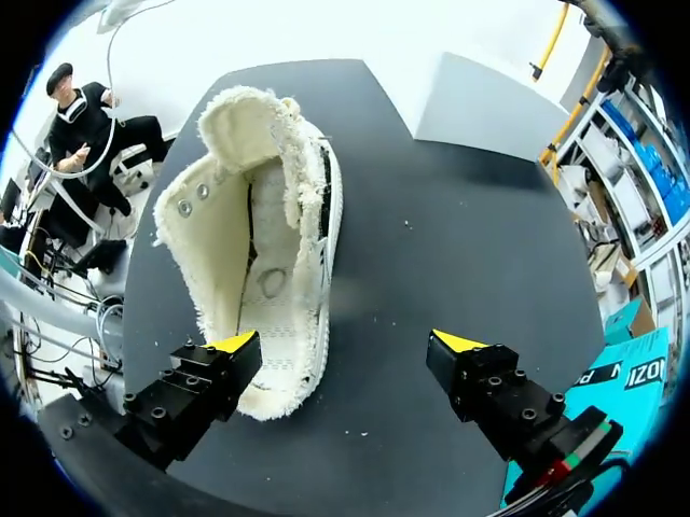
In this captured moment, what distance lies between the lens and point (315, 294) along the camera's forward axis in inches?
4.62

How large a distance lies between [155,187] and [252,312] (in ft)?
0.783

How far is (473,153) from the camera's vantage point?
10.99 inches

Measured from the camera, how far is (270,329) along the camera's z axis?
0.158 metres

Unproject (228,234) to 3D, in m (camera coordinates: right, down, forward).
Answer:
(-0.087, -0.016, 0.151)

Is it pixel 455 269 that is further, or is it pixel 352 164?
pixel 352 164

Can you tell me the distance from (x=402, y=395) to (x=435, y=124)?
31.1 centimetres

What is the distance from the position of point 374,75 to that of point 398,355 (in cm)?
50.2

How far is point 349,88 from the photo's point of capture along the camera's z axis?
329mm

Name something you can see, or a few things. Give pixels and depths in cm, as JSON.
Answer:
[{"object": "shoe", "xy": [264, 247], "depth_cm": 18.4}]

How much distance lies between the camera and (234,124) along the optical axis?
0.101 metres

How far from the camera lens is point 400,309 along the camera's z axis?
181 mm

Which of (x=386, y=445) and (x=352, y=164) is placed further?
(x=352, y=164)

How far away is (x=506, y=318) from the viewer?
0.182 metres

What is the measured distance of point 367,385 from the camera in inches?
6.09

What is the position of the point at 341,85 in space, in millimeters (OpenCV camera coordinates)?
(-10, -314, 335)

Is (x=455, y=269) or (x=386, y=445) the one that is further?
(x=455, y=269)

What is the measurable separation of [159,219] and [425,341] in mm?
207
